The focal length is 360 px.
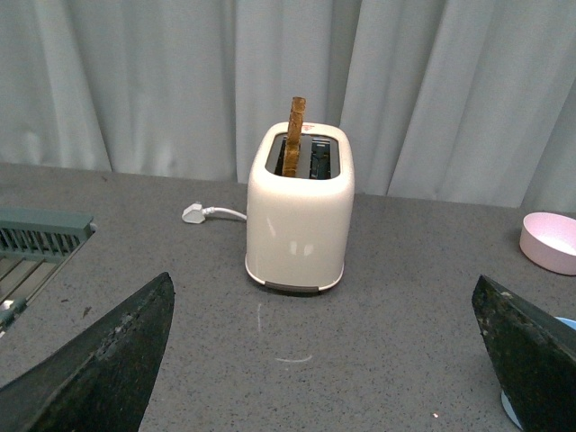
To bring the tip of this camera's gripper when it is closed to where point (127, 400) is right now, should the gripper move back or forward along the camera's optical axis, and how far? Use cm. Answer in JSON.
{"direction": "back", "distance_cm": 2.5}

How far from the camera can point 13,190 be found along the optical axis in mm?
671

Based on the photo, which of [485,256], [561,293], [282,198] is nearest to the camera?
[282,198]

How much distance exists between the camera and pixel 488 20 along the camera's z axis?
0.538 metres

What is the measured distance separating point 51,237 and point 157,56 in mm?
358

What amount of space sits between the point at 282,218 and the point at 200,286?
16.2cm

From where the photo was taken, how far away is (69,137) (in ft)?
2.354

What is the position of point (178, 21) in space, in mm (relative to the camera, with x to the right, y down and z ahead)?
(-180, -331, 588)

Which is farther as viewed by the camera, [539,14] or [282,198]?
[539,14]

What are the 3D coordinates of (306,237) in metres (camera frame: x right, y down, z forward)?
(0.022, 0.018, 0.422)

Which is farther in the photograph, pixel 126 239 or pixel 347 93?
pixel 347 93

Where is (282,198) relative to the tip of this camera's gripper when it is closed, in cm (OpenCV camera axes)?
(-1.6, -4.4, 29.6)

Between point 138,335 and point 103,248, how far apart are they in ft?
1.723

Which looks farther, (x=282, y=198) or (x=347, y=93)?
(x=347, y=93)

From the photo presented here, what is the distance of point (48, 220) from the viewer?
58.7 centimetres

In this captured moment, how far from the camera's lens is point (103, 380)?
0.068 metres

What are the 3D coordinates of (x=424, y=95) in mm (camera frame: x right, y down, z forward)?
(230, -211, 599)

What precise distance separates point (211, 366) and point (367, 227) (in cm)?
35.9

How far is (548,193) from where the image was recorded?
2.305 feet

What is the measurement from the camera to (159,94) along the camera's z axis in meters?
0.666

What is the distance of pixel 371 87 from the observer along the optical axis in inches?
24.03

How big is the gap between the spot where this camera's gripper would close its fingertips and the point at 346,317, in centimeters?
37.1

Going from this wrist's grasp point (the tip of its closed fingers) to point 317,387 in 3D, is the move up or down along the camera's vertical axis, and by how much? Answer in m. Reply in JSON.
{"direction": "down", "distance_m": 0.155}

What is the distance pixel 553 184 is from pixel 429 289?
40.1cm

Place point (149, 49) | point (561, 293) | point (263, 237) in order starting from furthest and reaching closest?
1. point (149, 49)
2. point (561, 293)
3. point (263, 237)

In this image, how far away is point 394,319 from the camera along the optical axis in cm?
45.4

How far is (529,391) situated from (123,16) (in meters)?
0.724
